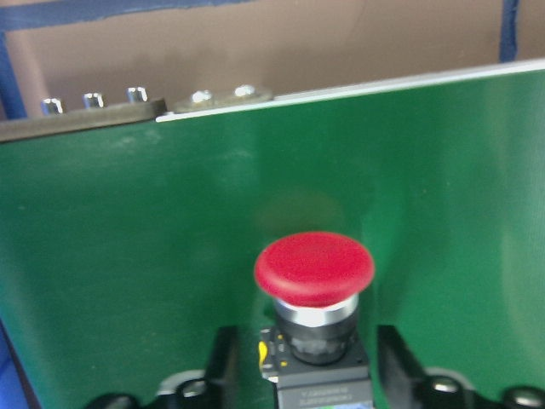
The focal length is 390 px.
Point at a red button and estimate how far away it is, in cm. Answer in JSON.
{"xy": [315, 268], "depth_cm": 12.9}
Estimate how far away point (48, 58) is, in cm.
18.3
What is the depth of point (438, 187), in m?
0.14
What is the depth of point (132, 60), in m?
0.19
